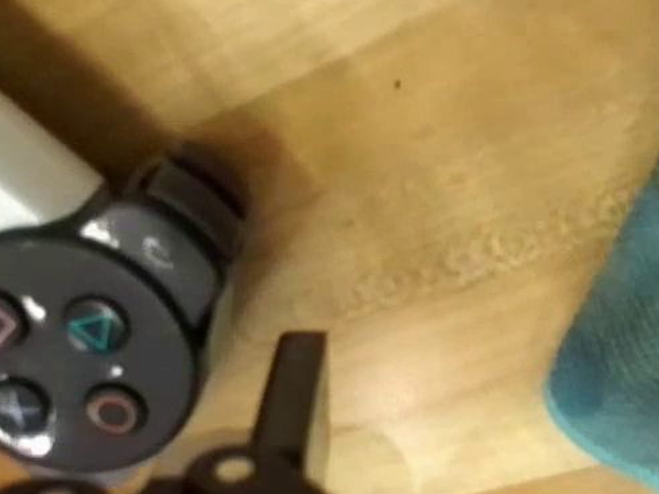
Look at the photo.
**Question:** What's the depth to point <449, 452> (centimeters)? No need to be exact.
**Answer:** About 22cm.

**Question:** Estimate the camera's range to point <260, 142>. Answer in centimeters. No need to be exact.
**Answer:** About 19cm.

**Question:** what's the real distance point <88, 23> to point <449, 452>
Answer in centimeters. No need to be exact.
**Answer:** About 12cm.

